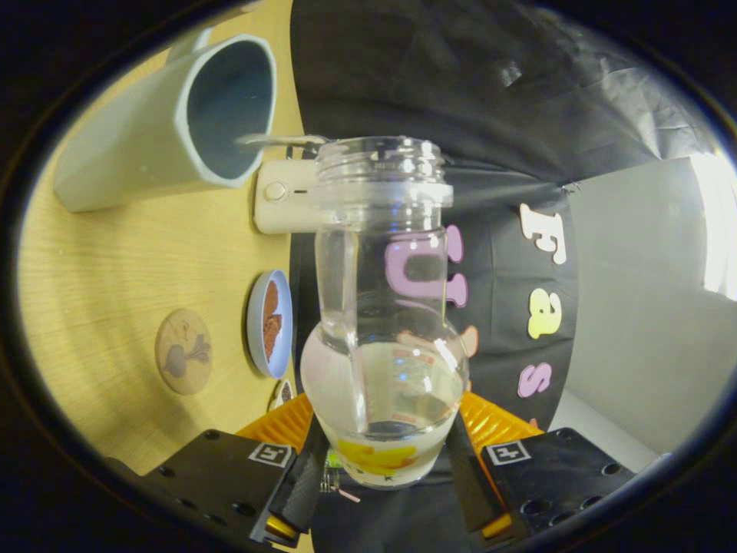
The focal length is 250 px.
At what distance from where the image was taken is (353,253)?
0.071 m

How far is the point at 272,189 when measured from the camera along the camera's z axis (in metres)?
0.356

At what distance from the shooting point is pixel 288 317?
513 mm

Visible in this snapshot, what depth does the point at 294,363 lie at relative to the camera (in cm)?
77.4

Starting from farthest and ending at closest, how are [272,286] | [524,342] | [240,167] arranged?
1. [524,342]
2. [272,286]
3. [240,167]

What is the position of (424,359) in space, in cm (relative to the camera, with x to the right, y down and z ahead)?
(1.8, 3.0, 7.5)

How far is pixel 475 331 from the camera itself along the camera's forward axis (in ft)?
2.935

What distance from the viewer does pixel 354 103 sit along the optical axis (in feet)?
1.998

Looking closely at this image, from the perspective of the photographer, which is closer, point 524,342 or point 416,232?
point 416,232

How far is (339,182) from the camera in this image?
0.069m

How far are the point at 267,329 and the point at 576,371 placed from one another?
2.194m

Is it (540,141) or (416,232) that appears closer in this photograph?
(416,232)

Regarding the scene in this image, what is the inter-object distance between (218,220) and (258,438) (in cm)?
28.9

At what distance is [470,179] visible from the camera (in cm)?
100.7

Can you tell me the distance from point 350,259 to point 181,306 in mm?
225

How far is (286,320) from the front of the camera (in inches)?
19.82

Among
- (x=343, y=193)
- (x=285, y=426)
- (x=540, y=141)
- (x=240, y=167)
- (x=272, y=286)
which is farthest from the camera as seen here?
(x=540, y=141)

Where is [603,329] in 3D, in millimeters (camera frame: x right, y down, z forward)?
(1701, 424, 1186)

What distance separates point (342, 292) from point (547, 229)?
4.789 feet

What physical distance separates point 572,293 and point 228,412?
1604mm

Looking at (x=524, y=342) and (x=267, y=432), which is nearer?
(x=267, y=432)

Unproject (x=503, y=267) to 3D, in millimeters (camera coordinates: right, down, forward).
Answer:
(580, -49, 979)

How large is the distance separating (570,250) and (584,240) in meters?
0.428
